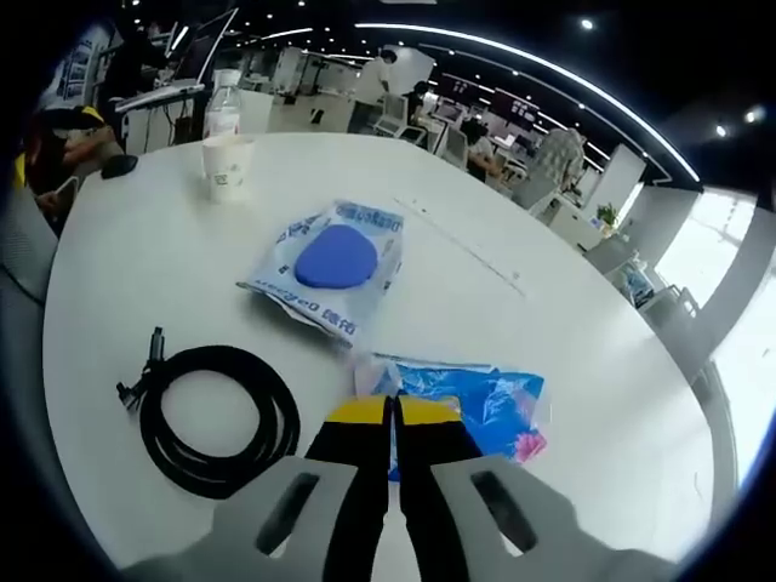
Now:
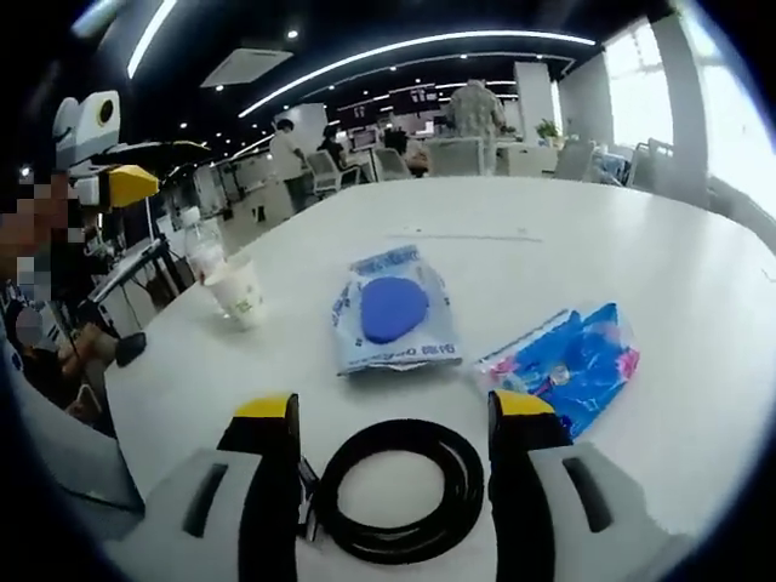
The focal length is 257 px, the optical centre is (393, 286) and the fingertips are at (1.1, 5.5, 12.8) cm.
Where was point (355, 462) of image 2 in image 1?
[201, 369]
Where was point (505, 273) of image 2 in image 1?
[465, 297]
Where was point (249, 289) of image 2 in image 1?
[234, 167]
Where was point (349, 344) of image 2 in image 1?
[274, 266]
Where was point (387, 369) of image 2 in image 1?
[280, 307]
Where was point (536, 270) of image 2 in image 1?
[496, 315]
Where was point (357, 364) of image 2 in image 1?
[260, 285]
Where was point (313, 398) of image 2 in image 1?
[212, 292]
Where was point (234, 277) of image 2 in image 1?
[227, 149]
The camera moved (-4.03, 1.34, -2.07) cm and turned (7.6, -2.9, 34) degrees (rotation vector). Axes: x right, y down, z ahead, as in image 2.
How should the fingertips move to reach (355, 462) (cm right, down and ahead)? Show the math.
Same point in image 1: (201, 369)
Lens distortion: too large to triangulate
Estimated depth ~ 14.7 cm
Right of the camera ~ -2.6 cm
Down from the camera ~ 12.3 cm
From the fingertips = (right, down, depth) - fingertips = (-2.6, 12.3, 14.7) - (1.1, 5.5, 12.8) = (-3.7, 6.8, 1.9) cm
Is that point where the fingertips would close? no
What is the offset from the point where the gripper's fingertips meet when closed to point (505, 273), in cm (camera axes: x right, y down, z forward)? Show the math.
Same point in image 1: (465, 297)
Lens distortion: too large to triangulate
Estimated depth ~ 31.4 cm
Right of the camera ~ 14.7 cm
Down from the camera ~ -1.7 cm
From the fingertips = (right, down, depth) - fingertips = (14.7, -1.7, 31.4) - (1.1, 5.5, 12.8) = (13.6, -7.2, 18.6) cm
Is that point where the fingertips would close? no
